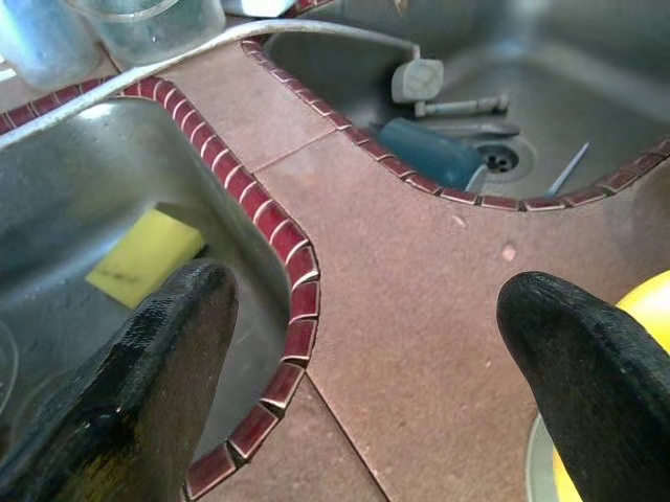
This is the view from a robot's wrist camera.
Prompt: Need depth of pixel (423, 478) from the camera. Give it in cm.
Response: From where the picture was taken, pixel (423, 478) is about 14.6cm away.

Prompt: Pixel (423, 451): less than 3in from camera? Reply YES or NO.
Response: NO

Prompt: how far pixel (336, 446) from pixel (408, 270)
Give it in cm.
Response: As the crow flies, pixel (336, 446) to pixel (408, 270) is 8.2cm.

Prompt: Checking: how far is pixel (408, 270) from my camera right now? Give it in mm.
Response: In this image, the depth of pixel (408, 270) is roughly 196mm.

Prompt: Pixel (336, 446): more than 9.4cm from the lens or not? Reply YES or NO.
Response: YES

